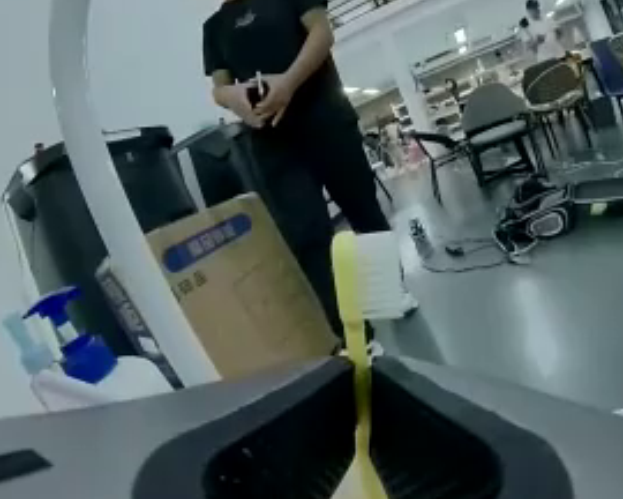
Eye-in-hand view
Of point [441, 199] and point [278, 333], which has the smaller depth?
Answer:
Point [278, 333].
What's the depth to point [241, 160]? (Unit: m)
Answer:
1.64 m.
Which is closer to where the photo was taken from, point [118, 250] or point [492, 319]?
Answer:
Point [118, 250].
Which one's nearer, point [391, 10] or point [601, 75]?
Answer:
Point [601, 75].
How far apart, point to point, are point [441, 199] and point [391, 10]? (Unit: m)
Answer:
4.22 m.
